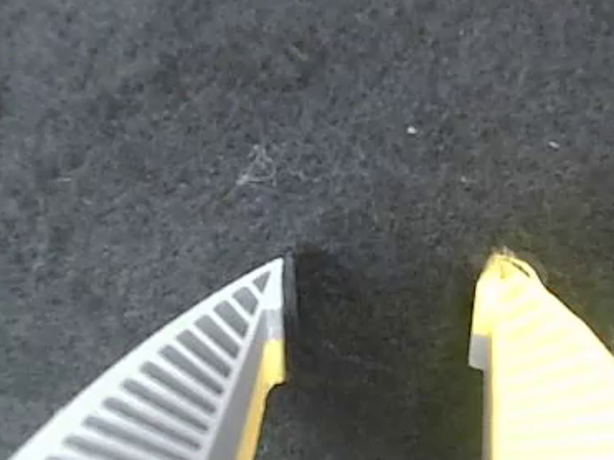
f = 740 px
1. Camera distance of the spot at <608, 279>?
149 mm
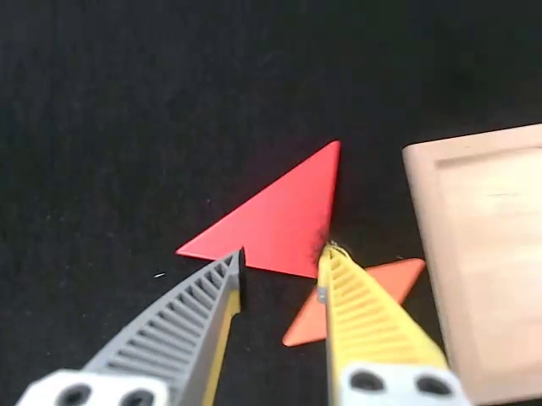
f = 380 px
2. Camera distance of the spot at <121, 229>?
190 mm
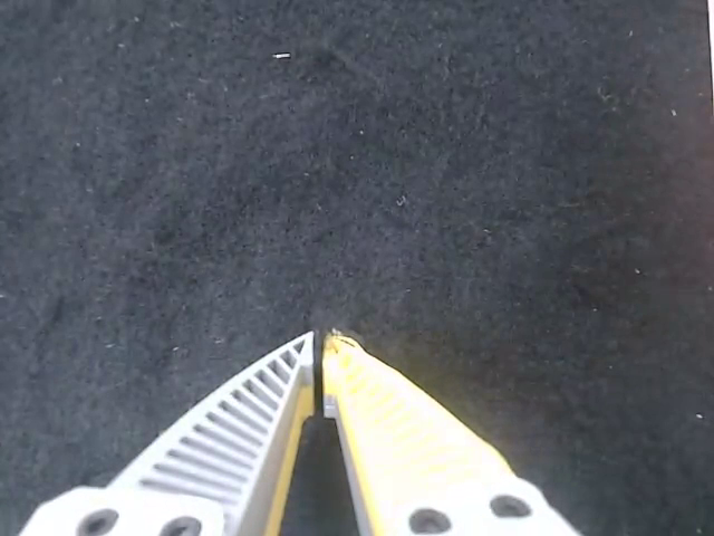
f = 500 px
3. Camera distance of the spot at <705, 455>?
133 mm
